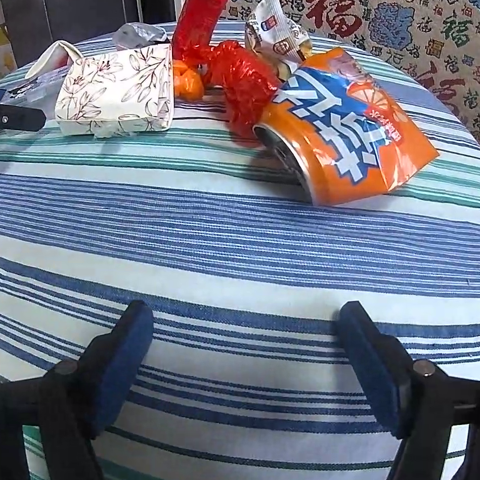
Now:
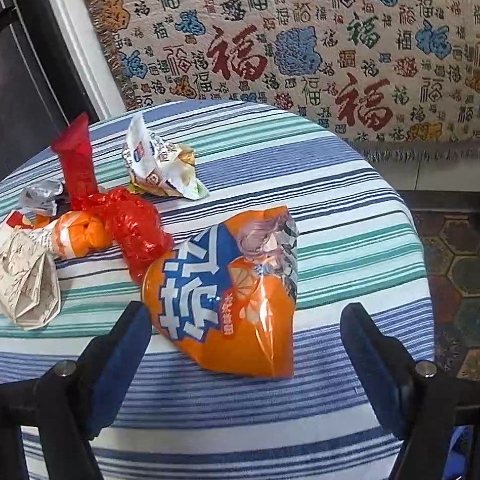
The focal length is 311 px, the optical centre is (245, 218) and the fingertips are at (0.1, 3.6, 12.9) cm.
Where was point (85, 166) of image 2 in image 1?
[212, 15]
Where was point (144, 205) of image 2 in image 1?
[263, 62]
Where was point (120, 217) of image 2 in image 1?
[236, 62]
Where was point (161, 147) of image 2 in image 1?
[290, 26]
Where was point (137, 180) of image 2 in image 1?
[260, 45]
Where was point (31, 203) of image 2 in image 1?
[126, 41]
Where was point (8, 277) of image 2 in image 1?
[108, 83]
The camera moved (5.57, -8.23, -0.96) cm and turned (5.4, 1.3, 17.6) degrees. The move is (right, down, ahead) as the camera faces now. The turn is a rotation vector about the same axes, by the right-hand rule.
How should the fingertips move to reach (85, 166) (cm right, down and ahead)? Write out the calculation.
Same point in image 1: (212, 15)
Lens distortion: too large to triangulate
Depth by eye ≈ 22.8 cm
Right of the camera ≈ -13.1 cm
Down from the camera ≈ -4.2 cm
From the fingertips = (right, down, depth) - fingertips = (-13.1, -4.2, 22.8) - (0.1, 3.6, 12.9) = (-13.2, -7.8, 9.9) cm
Between the fingers? no
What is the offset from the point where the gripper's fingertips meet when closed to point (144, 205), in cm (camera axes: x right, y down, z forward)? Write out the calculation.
Same point in image 1: (263, 62)
Lens distortion: too large to triangulate
Depth by eye ≈ 23.0 cm
Right of the camera ≈ -7.7 cm
Down from the camera ≈ -1.0 cm
From the fingertips = (right, down, depth) - fingertips = (-7.7, -1.0, 23.0) - (0.1, 3.6, 12.9) = (-7.8, -4.6, 10.1) cm
Between the fingers? no
